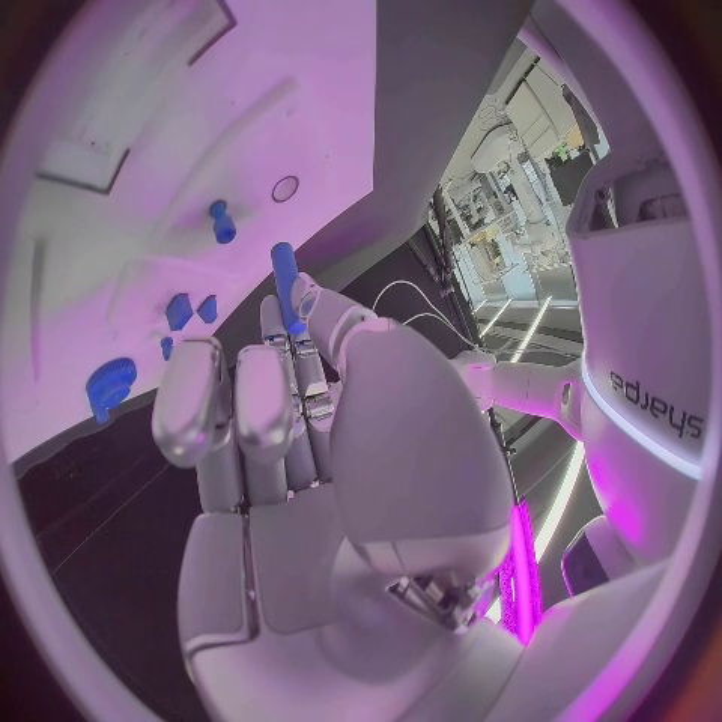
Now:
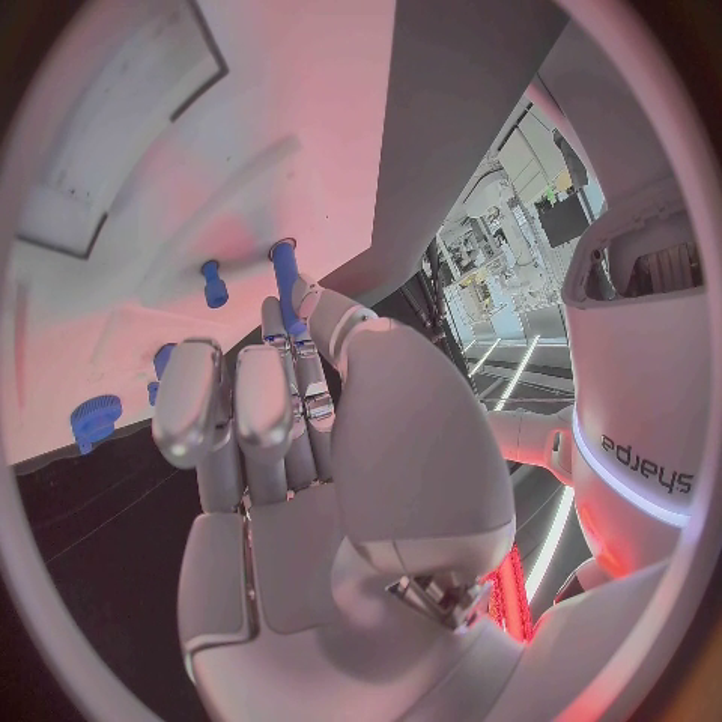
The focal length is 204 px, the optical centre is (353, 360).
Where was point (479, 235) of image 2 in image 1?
[488, 191]
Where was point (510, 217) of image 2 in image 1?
[520, 173]
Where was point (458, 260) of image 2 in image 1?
[467, 218]
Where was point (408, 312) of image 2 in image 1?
[415, 267]
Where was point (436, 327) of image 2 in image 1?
[445, 281]
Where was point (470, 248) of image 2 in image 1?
[479, 206]
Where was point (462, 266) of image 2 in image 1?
[471, 224]
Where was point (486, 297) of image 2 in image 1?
[497, 255]
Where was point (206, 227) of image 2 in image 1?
[214, 167]
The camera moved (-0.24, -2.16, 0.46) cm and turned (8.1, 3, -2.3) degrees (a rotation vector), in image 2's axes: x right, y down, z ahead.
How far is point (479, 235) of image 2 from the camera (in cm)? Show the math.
Match in image 1: (488, 191)
Lens distortion: too large to triangulate
Estimated depth ≈ 257.6 cm
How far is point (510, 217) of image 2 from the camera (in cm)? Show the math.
Match in image 1: (520, 173)
Lens distortion: too large to triangulate
Estimated depth ≈ 181.5 cm
